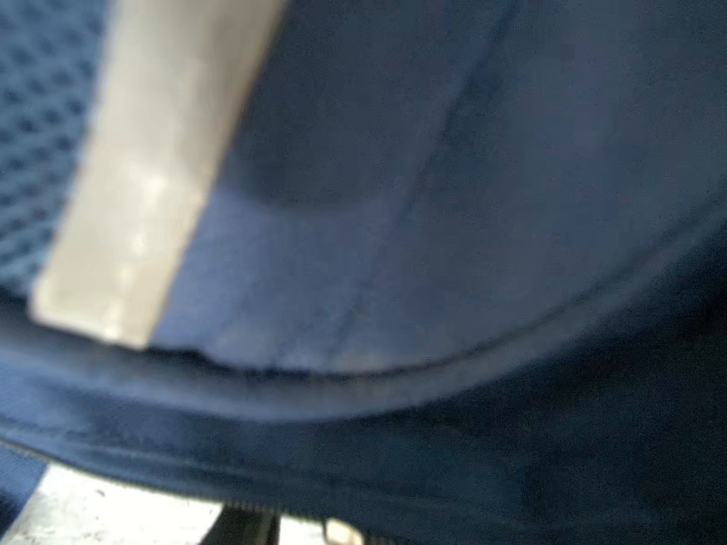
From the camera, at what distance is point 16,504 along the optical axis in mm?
87

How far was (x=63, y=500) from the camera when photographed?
0.090m

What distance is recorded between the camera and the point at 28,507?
88 millimetres

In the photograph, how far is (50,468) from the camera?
0.282 feet

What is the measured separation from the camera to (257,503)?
2.60 inches

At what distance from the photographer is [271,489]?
0.221 feet
